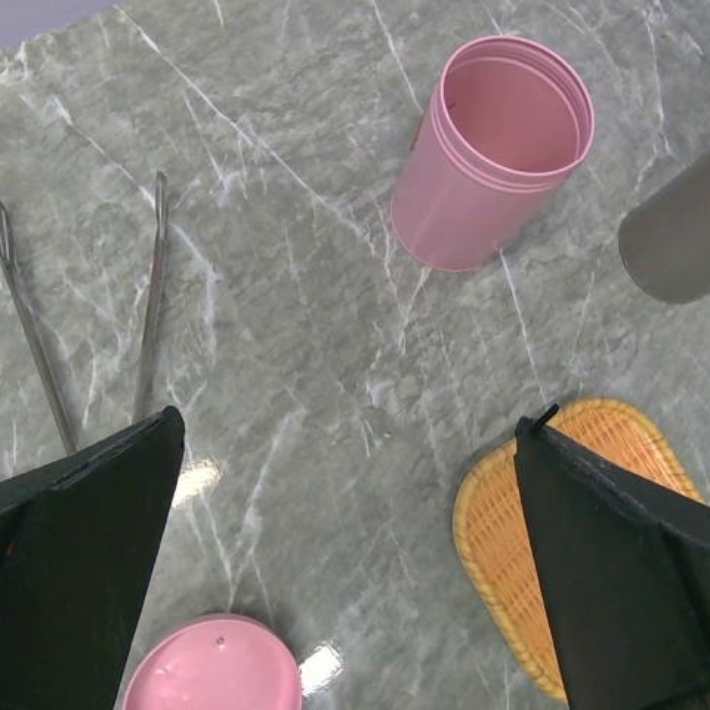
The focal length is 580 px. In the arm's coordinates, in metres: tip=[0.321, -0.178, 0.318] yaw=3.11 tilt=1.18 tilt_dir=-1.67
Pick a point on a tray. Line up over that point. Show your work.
Tray: at (503, 533)
Spot straight below the gripper: (292, 494)
Offset right in the picture ~ 0.162 m
Offset up in the picture ~ -0.026 m
Picture right, in the arm's axes = (cos(yaw), sin(yaw)) = (cos(3.11), sin(3.11)) = (-1.000, 0.032)
Picture up, in the arm's axes = (-sin(yaw), cos(yaw)) = (-0.032, -1.000)
Move = offset right * picture right + offset up * picture up = 0.162 * (-1.000, 0.032) + (-0.026) * (-0.032, -1.000) = (-0.161, 0.031) m
Target = tip + move = (0.321, -0.178) + (-0.161, 0.031) = (0.160, -0.147) m
Length of the move = sqrt((-0.161)**2 + 0.031**2) = 0.164 m
Lined up to begin with (within 0.02 m)? 0.164 >= 0.02, so no
